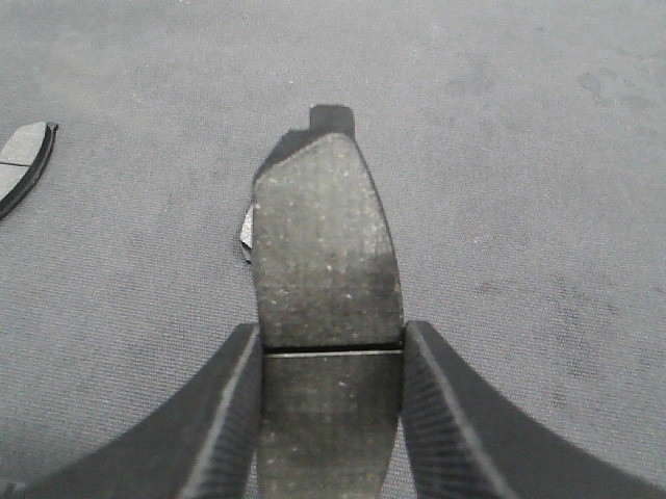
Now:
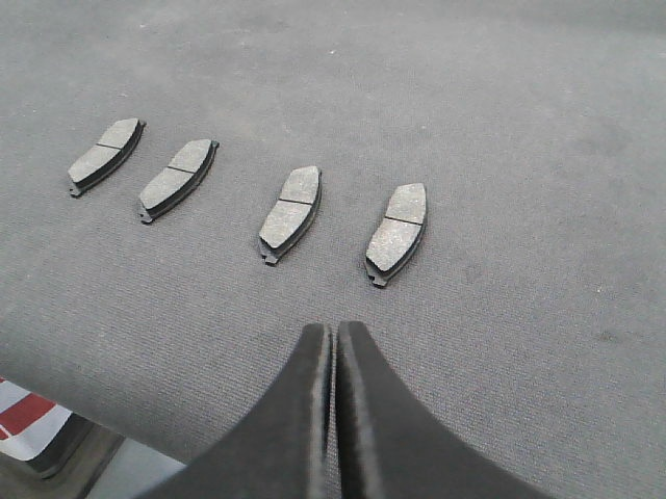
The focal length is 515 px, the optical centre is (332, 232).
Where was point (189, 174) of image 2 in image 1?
[24, 167]
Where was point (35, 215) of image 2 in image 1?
out of view
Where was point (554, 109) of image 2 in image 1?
[422, 49]
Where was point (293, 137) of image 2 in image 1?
[147, 108]
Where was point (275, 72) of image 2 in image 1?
[116, 29]
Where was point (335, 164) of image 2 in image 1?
[198, 135]
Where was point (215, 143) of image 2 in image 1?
[53, 125]
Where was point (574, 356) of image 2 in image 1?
[457, 313]
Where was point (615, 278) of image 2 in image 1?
[490, 226]
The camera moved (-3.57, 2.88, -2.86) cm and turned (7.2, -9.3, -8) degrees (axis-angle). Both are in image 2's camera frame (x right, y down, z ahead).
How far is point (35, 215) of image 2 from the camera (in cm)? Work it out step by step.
Match in image 1: out of view, so can't triangulate
Estimated depth ≈ 48.1 cm
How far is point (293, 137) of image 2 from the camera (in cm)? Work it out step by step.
Match in image 1: (147, 108)
Lens distortion: small
Without the rotation = (147, 108) rotated by (-7.2, 9.3, 8) degrees = (253, 161)
Shift in x = 253 - 293 = -40 px
Pixels from centre = 253 - 332 = -79 px
Depth = (focal length * move right - pixels from centre * move ahead) / shift = (515 * (-3.57) - (-79) * (-2.86)) / (-40) = (-1838.55 - 225.94) / (-40) = -2064.49 / (-40) = 51.6 cm
